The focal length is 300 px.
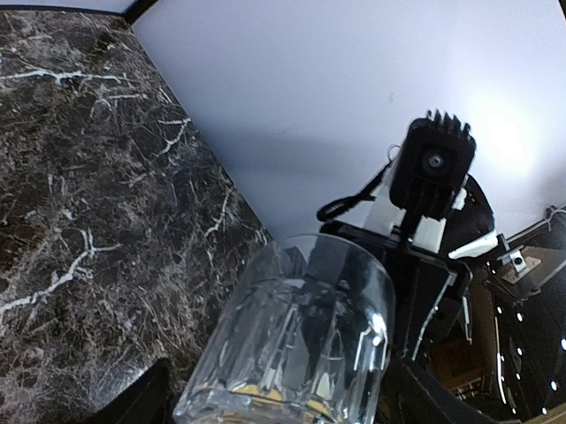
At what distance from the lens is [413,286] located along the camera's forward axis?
5.38 inches

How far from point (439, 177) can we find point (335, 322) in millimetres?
95

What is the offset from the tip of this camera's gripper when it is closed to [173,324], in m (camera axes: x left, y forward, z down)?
(0.131, 0.258, 0.087)

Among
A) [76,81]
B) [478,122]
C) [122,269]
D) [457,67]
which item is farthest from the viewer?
[478,122]

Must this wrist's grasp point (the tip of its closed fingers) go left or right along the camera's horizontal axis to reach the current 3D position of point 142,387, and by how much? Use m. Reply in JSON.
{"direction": "left", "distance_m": 0.043}

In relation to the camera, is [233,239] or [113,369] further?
[233,239]

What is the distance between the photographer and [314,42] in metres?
0.56

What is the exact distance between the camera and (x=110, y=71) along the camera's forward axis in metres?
0.43

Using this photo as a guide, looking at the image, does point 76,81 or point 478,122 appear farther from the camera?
point 478,122

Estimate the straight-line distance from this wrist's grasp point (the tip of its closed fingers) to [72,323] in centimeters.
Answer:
24.9

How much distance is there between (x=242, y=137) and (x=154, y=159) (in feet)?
0.88

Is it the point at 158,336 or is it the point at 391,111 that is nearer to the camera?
the point at 158,336

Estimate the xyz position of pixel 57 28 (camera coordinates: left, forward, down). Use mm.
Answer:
(353, 339, -299)

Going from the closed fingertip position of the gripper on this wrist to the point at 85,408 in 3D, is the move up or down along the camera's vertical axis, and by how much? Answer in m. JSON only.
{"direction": "down", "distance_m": 0.125}

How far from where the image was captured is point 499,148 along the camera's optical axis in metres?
0.59

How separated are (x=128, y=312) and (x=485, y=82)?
31.34 inches

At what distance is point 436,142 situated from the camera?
0.425ft

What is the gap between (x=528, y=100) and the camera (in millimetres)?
522

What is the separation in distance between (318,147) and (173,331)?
1.613 feet

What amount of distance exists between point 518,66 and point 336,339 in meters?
0.79

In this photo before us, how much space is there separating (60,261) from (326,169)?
0.57 m

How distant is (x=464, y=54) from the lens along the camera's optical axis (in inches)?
20.30

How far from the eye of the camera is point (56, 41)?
0.33 m

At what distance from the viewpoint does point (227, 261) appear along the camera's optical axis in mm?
524

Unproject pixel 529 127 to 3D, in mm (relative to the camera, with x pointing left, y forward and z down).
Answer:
(-632, 551, -213)

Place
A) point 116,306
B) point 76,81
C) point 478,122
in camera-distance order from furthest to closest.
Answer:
point 478,122 > point 76,81 > point 116,306

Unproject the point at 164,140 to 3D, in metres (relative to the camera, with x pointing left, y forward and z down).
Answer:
(0.197, 0.506, -0.128)
